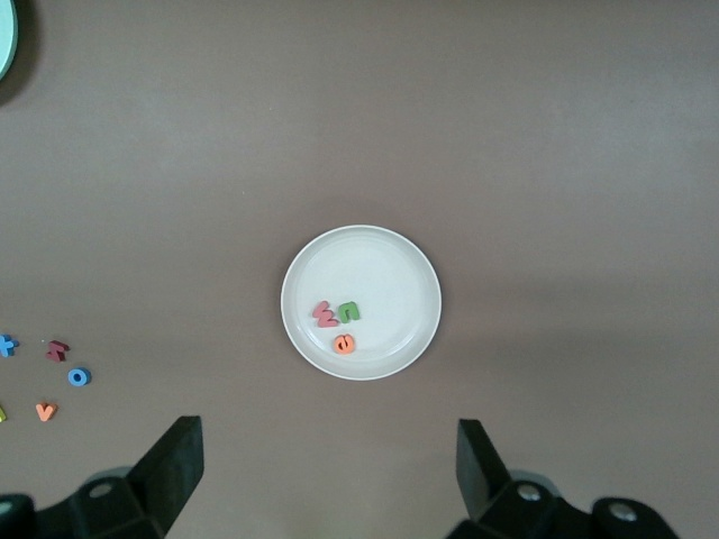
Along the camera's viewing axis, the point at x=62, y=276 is 0.563 m out.
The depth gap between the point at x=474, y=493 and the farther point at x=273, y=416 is 0.468 m.
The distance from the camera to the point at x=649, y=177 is 0.526 m.
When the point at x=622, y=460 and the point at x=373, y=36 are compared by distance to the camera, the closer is the point at x=373, y=36.
